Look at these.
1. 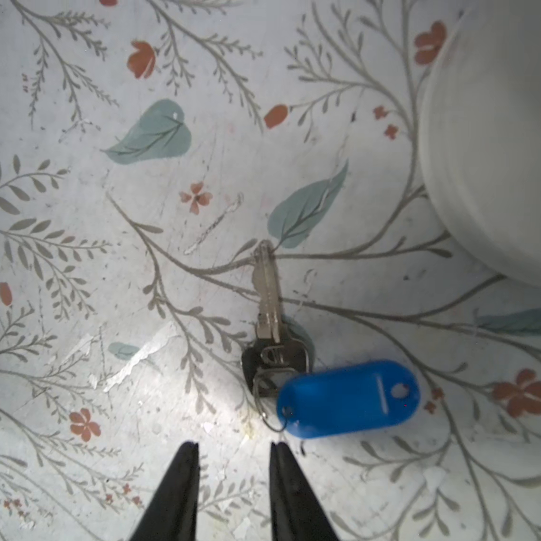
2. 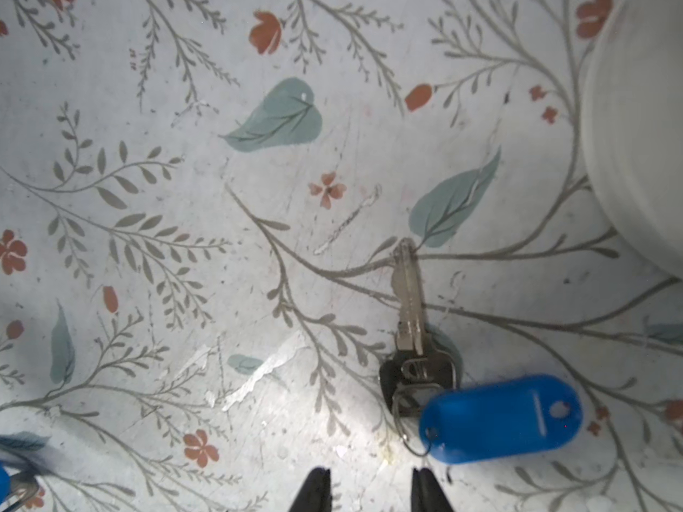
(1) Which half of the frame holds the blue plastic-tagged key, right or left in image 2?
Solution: right
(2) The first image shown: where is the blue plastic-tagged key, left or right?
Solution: right
